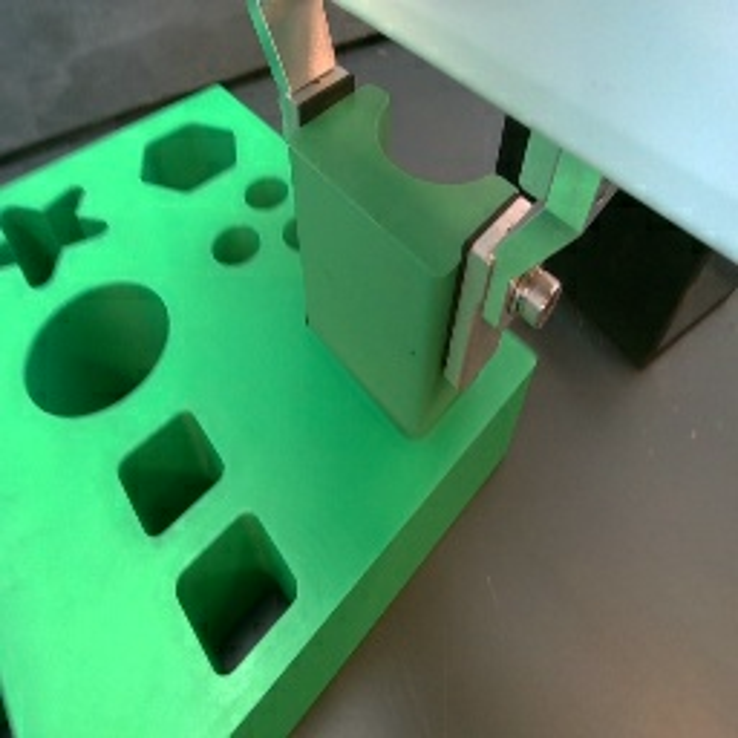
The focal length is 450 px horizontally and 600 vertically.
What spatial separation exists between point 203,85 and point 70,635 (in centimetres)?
34.3

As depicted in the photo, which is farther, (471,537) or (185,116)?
(185,116)

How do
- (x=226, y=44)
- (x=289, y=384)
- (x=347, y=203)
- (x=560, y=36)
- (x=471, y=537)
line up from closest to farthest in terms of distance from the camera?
(x=560, y=36) → (x=347, y=203) → (x=289, y=384) → (x=471, y=537) → (x=226, y=44)

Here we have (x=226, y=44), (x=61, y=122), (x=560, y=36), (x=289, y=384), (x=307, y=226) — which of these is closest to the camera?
(x=560, y=36)

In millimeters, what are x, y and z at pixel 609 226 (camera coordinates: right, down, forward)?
(122, -54, 220)

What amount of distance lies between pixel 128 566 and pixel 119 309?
9.8 centimetres

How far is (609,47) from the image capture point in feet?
0.198

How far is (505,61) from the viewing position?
0.071 m

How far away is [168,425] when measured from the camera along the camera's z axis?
153mm

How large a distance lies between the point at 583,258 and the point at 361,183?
17.0cm

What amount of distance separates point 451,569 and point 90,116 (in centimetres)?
35.5

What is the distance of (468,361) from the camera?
0.122 meters

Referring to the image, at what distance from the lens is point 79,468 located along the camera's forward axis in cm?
14.3

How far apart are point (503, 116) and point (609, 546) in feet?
0.888

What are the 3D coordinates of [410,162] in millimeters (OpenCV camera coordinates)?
(36, -113, 323)

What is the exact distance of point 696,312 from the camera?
0.237m

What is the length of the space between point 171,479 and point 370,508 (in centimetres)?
7.7

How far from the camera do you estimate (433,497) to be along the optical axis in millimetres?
144

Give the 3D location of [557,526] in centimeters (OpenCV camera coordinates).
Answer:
(8.3, 4.8, 18.8)

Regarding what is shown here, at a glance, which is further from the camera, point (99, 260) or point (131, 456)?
point (99, 260)

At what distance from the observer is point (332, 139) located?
12.8cm

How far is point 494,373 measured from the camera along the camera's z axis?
161mm
